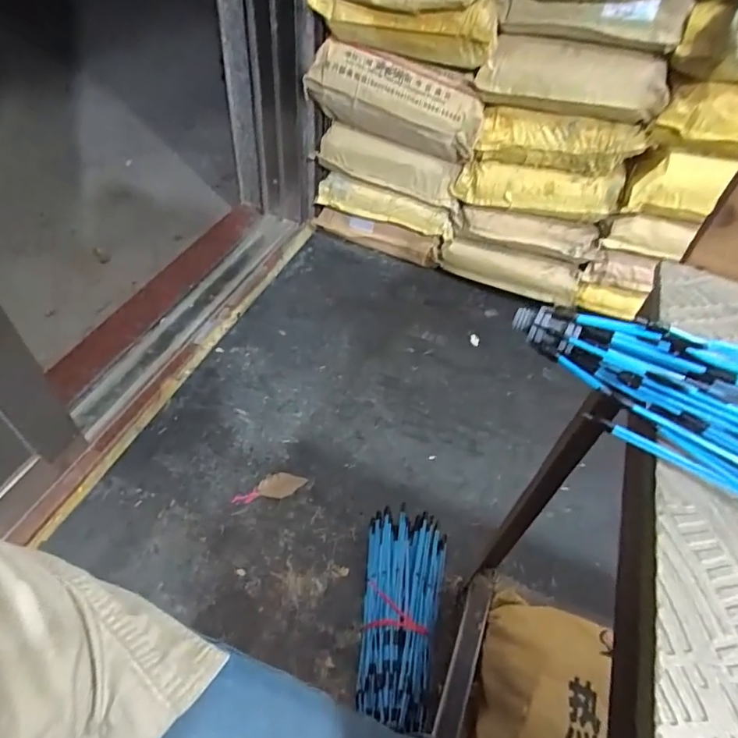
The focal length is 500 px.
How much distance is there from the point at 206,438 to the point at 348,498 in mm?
351

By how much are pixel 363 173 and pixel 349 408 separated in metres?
0.67

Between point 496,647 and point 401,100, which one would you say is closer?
point 496,647

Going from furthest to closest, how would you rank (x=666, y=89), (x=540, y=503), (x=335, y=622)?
(x=666, y=89) → (x=335, y=622) → (x=540, y=503)

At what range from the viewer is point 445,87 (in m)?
1.20

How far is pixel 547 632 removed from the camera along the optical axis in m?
0.75

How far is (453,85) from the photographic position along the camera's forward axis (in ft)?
3.92

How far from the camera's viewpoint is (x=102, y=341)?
125.0cm

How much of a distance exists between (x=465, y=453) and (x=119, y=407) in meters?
0.78

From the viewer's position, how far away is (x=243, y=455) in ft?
3.58

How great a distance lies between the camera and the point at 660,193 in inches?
46.66

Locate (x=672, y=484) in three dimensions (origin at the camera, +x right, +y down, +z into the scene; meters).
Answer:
(0.161, 0.061, 0.265)

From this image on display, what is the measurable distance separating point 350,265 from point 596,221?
686 mm

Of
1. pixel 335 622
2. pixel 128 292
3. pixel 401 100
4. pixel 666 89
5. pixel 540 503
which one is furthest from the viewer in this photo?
pixel 128 292

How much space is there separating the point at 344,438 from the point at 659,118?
38.61 inches

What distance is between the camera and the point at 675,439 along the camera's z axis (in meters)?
0.27

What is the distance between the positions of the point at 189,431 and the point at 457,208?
2.991ft

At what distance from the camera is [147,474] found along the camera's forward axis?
1059 millimetres

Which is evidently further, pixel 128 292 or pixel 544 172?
pixel 128 292

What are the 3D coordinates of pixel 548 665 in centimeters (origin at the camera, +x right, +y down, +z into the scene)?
(25.4, 42.1, 70.8)

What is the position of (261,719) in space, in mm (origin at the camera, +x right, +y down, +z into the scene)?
(-73, 239, 340)

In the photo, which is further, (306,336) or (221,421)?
(306,336)

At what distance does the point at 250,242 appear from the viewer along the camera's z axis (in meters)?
1.51
